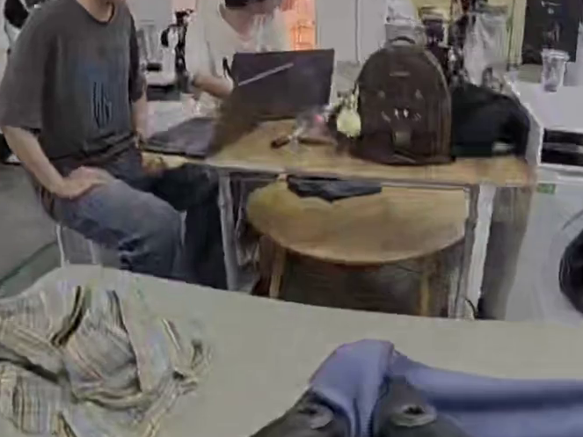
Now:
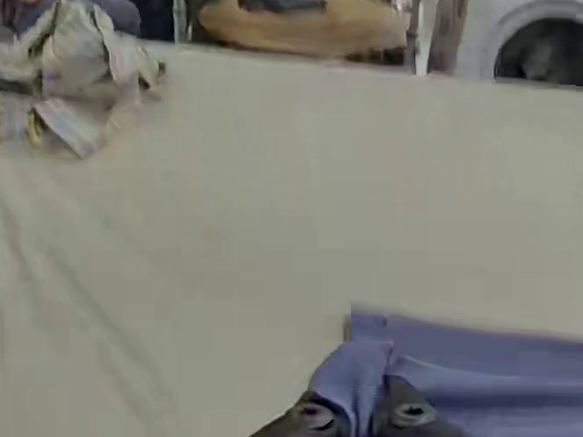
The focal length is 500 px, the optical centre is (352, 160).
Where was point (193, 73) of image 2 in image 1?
[233, 340]
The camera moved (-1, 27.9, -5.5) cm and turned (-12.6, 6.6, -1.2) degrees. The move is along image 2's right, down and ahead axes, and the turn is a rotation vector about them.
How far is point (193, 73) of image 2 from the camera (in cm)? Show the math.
In image 1: (233, 340)
Lens distortion: too large to triangulate
Estimated depth ≈ 87.0 cm
